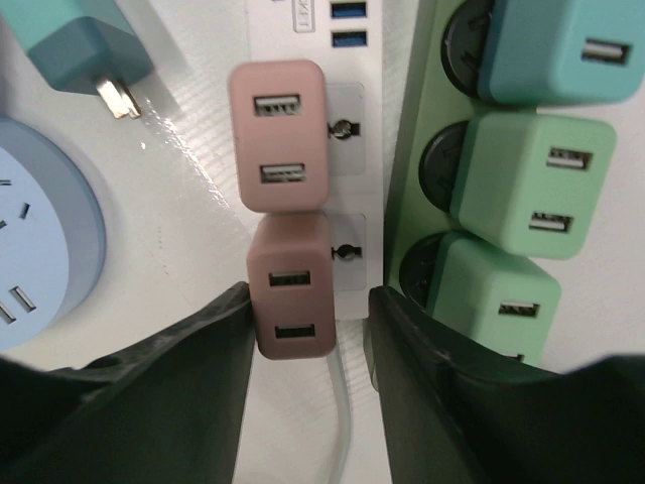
1. Less than 10 cm from the camera: is that where the spot at pixel (49, 281) is? Yes or no?
No
2. Depth estimate for the spot at pixel (530, 270), please. Give it in centimeters.
12.1
3. If you stretched a string from the spot at pixel (524, 162) straight to the spot at pixel (388, 367), how long would it be? Give it in centimeters.
6.7
4. The spot at pixel (419, 37) nearer to the lens than the spot at pixel (524, 162)? Yes or no?
No
5. Identify the one closer to the camera: the spot at pixel (388, 367) or the spot at pixel (149, 230).
spot at pixel (388, 367)
6. Estimate depth: the spot at pixel (51, 177). Give it in centimeters.
16.5
